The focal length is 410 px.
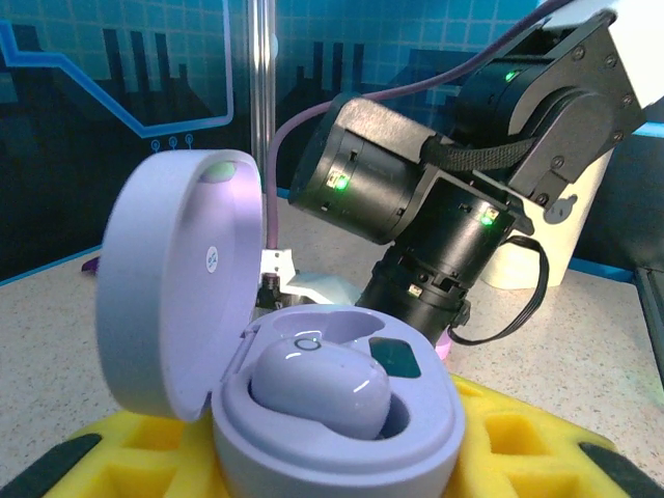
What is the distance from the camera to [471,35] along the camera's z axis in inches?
25.15

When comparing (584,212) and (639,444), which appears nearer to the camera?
(639,444)

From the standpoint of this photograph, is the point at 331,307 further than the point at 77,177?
No

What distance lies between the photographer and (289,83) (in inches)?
32.65

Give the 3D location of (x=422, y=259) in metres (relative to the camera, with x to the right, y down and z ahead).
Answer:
(0.051, 0.006, 0.228)

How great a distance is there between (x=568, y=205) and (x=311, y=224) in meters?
0.40

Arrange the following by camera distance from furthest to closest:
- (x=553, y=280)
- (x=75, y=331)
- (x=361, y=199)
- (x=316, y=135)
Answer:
(x=553, y=280)
(x=75, y=331)
(x=316, y=135)
(x=361, y=199)

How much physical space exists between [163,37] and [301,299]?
0.59 m

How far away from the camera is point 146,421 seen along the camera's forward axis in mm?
66

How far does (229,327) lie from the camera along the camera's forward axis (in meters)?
0.08

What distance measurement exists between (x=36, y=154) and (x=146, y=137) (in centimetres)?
17.1

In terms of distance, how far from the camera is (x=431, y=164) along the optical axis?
0.678 ft

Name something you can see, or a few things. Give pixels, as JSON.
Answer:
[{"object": "open case", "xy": [176, 280]}]

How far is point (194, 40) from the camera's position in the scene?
2.289 ft

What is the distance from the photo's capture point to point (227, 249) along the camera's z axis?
0.09 meters

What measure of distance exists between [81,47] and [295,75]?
0.39m

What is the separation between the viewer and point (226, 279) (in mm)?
87

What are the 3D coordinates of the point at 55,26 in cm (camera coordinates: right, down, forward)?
(-35.5, -28.5, 51.3)
